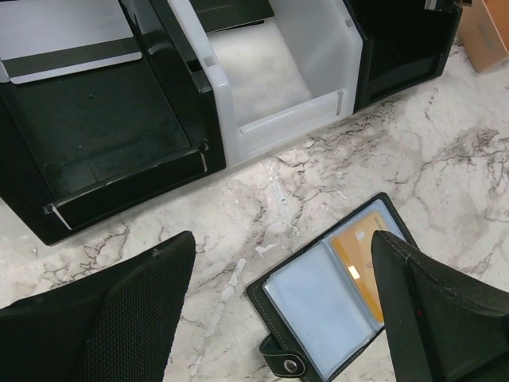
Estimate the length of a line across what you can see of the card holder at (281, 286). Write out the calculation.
True size ≈ 10.2 cm
Opposite edges: (304, 246), (371, 341)
Apparent size = √((371 − 304)² + (341 − 246)²) = 116 px
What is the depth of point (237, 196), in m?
0.280
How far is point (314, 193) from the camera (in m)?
0.306
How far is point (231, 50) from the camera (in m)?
0.294
